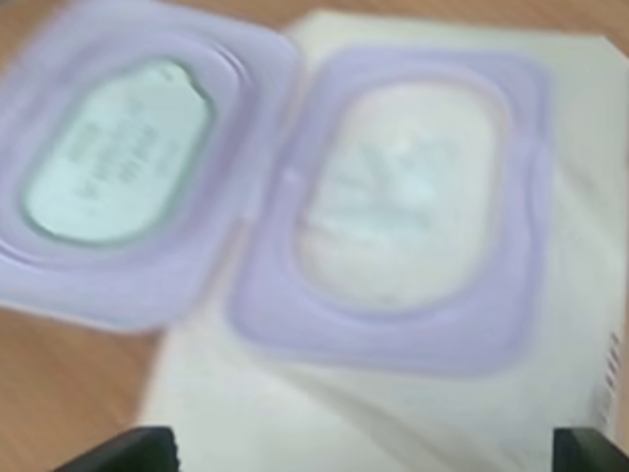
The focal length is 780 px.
Which is the more faraway one, pixel (600,96) or pixel (187,302)?
Answer: pixel (600,96)
Pixel (16,379) or pixel (310,320), farther from camera?
Answer: pixel (16,379)
depth from camera for pixel (151,28)
A rough figure will do. Say it as you would aloud.
Answer: two hundred thirty-one millimetres
depth of pixel (379,310)
A rough figure will do. Say it as you would aloud.
Answer: one hundred sixty-six millimetres
Between pixel (310,320) and pixel (147,48), how far is it? A rough figure will do. Say it as you would aloud.
Answer: one hundred two millimetres
